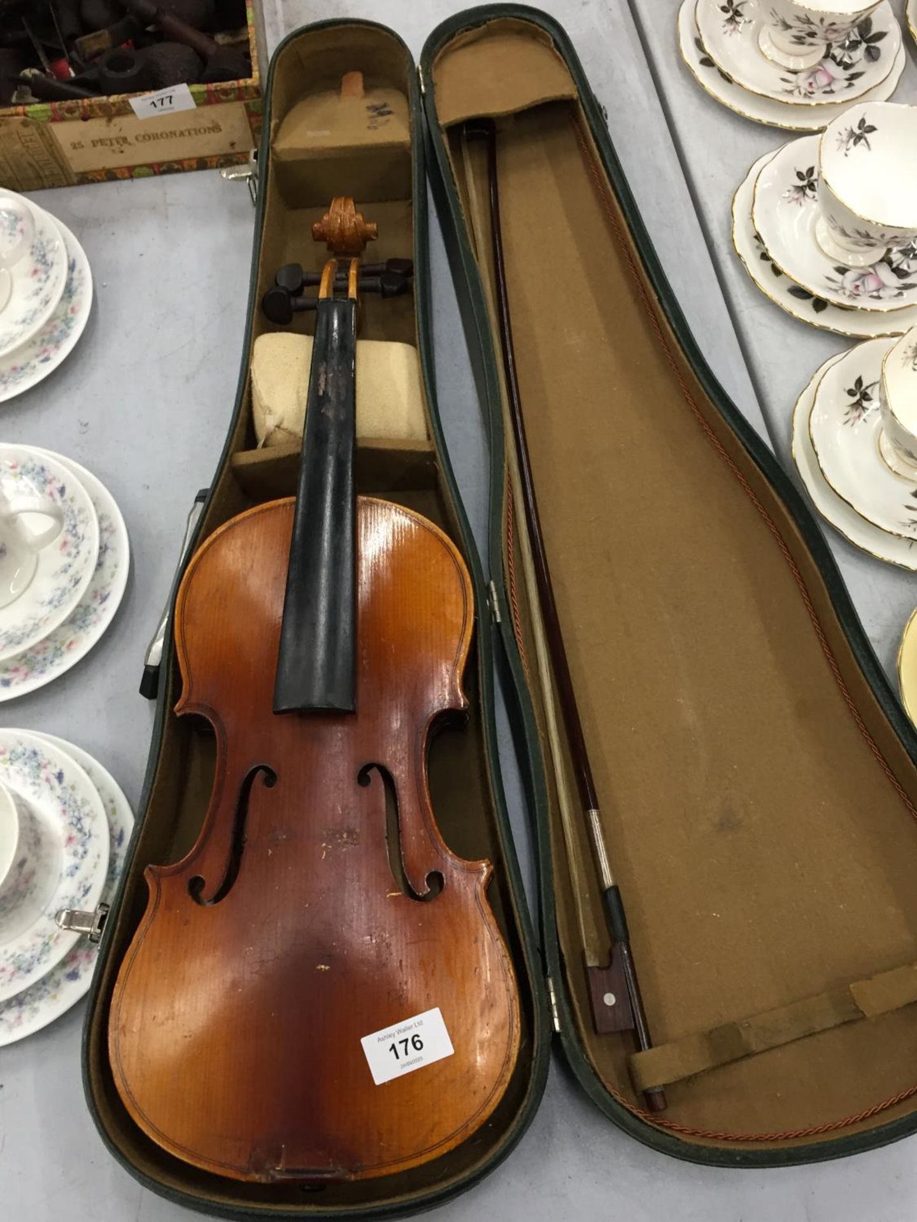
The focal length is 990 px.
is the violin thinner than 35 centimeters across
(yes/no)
yes
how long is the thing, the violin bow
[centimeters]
around 67.7 centimeters
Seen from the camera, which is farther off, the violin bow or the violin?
the violin bow
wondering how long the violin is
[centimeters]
around 57.0 centimeters
